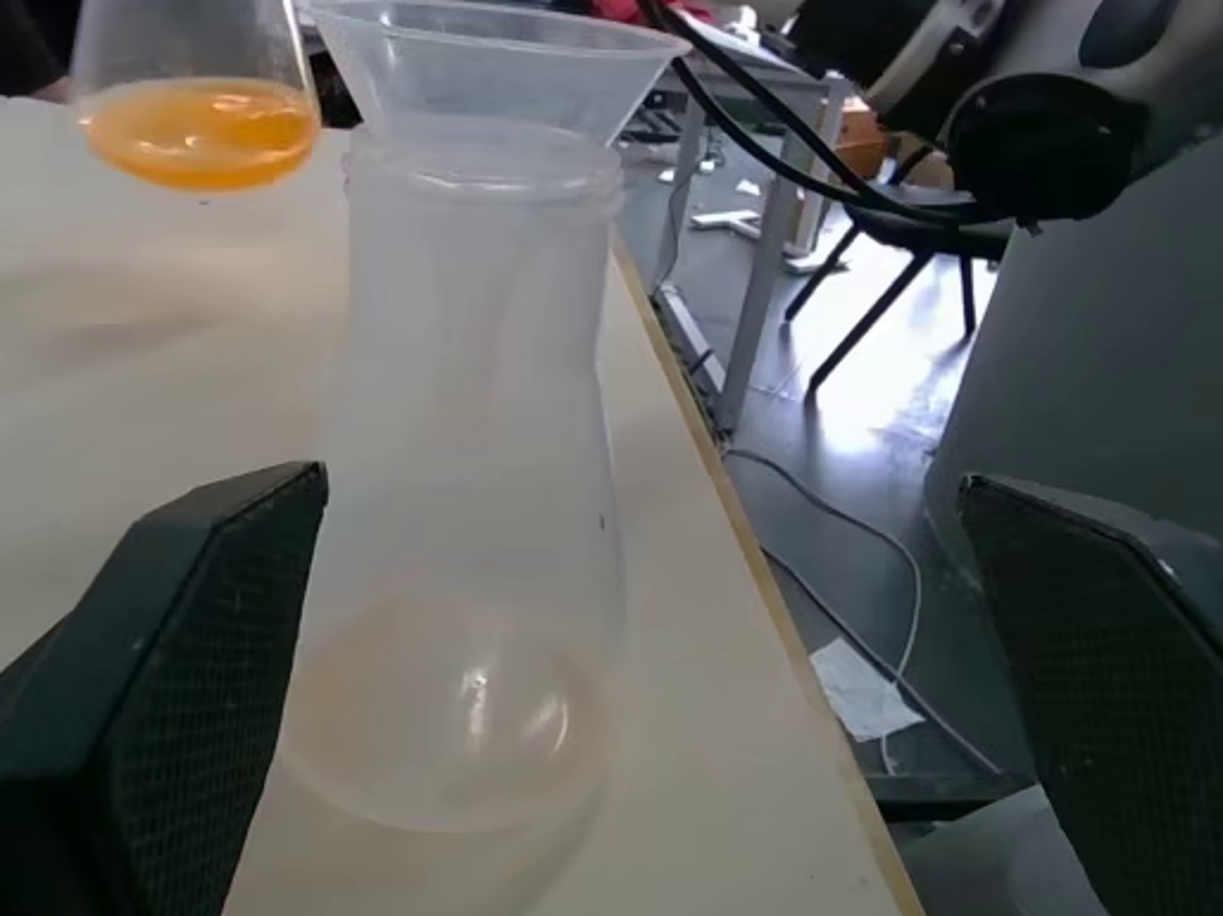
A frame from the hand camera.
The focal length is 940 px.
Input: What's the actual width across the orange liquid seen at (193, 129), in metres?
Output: To grasp the orange liquid seen at (193, 129), the gripper must open about 0.036 metres.
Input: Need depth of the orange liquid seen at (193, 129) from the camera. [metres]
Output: The orange liquid seen at (193, 129) appears at a camera distance of 0.300 metres.
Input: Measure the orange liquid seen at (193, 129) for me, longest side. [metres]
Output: The estimated length of the orange liquid seen at (193, 129) is 0.072 metres.
